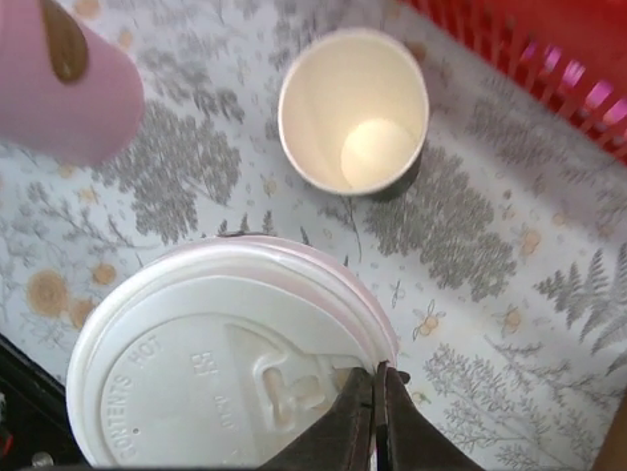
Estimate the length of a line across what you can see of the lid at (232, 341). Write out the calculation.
True size ≈ 8.5 cm
Opposite edges: (85, 457), (335, 262)
Size in pixels = √((335 − 85)² + (457 − 262)²) = 317 px
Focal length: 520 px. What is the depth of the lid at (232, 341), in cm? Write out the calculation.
Distance from the camera = focal length × true size / size in pixels = 520 × 8.5 / 317 = 13.9 cm
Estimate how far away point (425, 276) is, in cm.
39.5
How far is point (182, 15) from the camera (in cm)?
41.5
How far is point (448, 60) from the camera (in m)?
0.387
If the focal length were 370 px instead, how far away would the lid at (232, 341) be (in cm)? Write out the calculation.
Distance from the camera = focal length × true size / size in pixels = 370 × 8.5 / 317 = 9.9 cm
